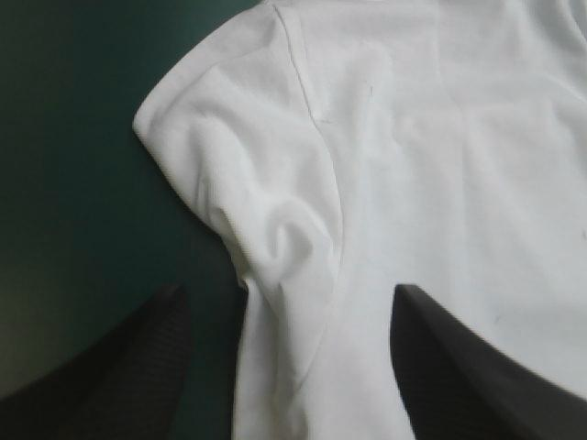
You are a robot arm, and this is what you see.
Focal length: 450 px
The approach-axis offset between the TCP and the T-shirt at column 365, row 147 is 5.1 inches.
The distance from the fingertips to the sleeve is 4.8 inches.
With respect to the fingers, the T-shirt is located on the right.
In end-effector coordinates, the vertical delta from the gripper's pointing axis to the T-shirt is 0.5 inches up.
